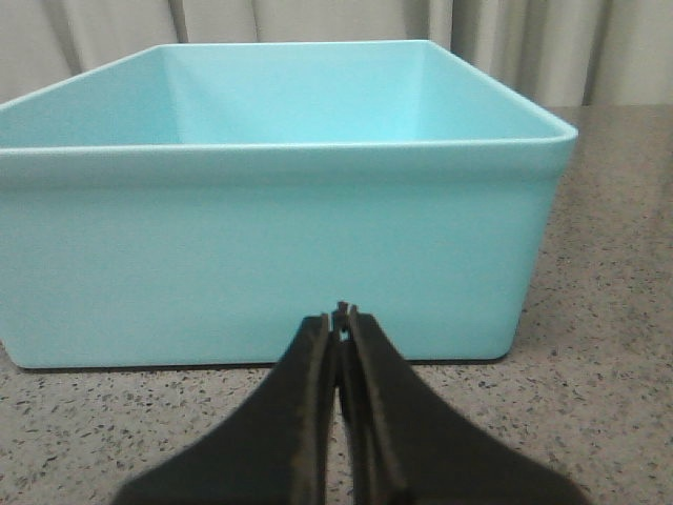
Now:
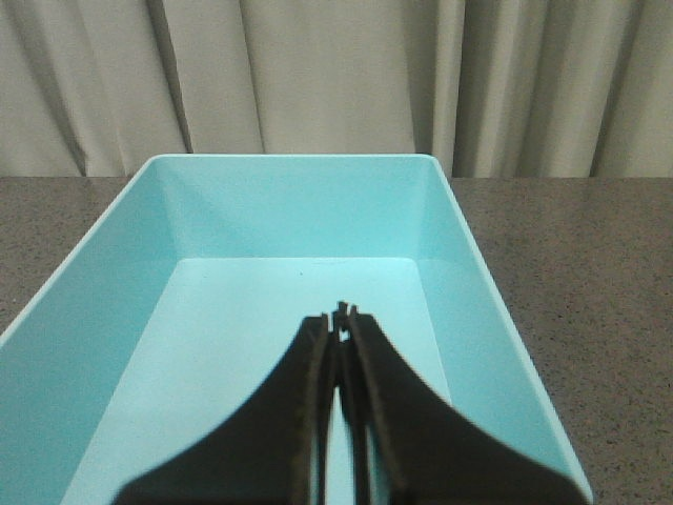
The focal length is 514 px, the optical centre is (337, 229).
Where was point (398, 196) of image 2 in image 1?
[394, 82]
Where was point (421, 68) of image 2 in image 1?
out of view
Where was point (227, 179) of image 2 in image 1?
[227, 67]
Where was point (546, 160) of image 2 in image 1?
[540, 91]
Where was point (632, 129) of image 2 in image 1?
[622, 56]
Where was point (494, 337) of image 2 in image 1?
[489, 111]
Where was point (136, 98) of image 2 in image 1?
[139, 26]
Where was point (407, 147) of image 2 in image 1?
hidden
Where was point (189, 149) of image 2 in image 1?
hidden
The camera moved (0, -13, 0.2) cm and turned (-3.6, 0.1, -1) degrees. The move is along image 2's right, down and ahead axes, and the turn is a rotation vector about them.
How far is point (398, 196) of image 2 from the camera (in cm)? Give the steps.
Match in image 1: (394, 82)
Lens distortion: small
With the camera's turn undone = (394, 82) rotated by (3.6, -0.1, 1) degrees = (397, 47)
Disparity in y = 47 - 196 = -149 px
Pixels from centre = 47 - 229 = -182 px
Depth = (focal length * move down - pixels from centre * move ahead) / disparity = (514 * (-13) - (-182) * 0.2) / (-149) = (-6682 - (-36.4)) / (-149) = -6645.6 / (-149) = 44.6 cm
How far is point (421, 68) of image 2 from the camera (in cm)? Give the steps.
Match in image 1: out of view, so can't triangulate
Depth ~ 59.6 cm
